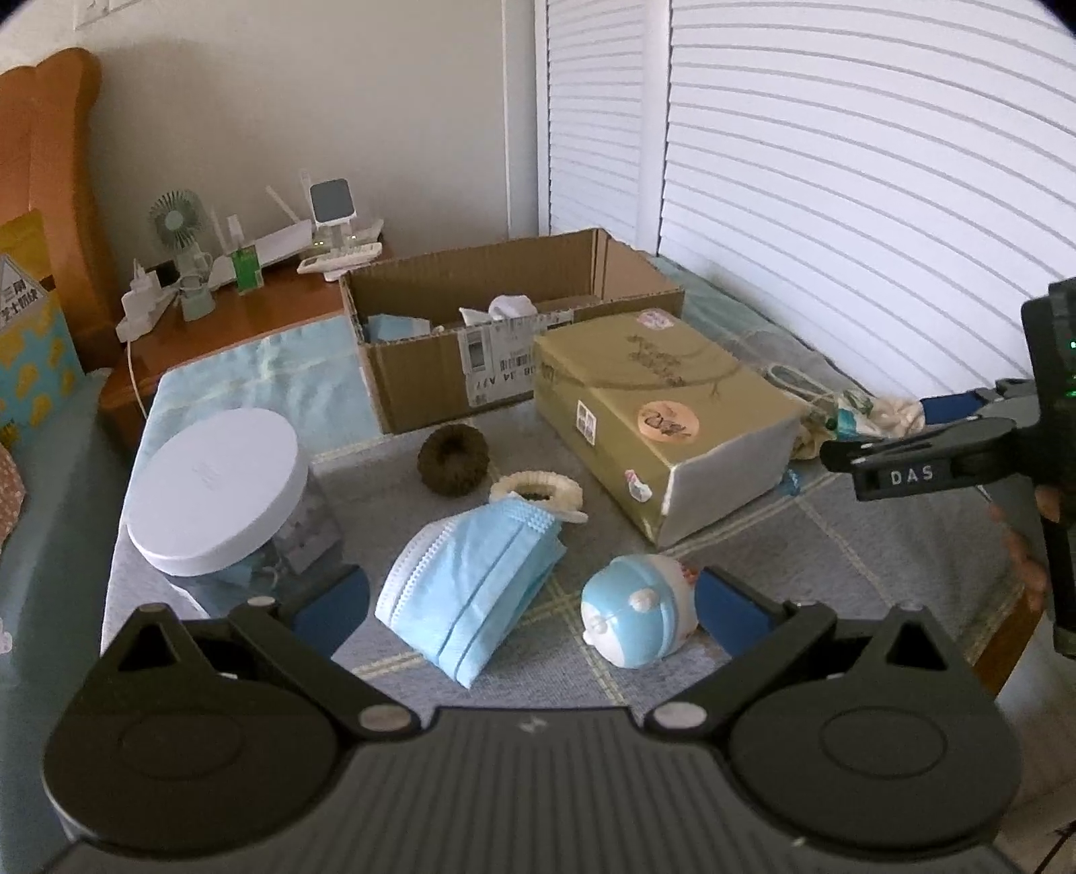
The true width of the dark scrunchie located at (451, 458) is 41 millimetres.
Of the white lid and the dark scrunchie located at (451, 458), the camera is farther from the dark scrunchie.
Comparing how far the gold carton and the nightstand are from the camera, the farther is the nightstand.
In the comparison between the open cardboard box and the blue-and-white plush toy, the closer to the camera is the blue-and-white plush toy.
